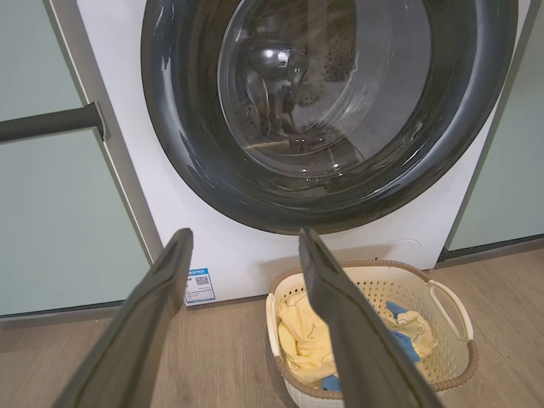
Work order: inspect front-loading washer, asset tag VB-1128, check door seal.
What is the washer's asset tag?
VB-1128
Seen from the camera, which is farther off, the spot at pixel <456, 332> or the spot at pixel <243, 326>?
spot at pixel <243, 326>
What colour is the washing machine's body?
White
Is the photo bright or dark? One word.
Bright
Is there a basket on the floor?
Yes, a basket is on the floor.
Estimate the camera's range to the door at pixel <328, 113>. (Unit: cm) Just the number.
44.6
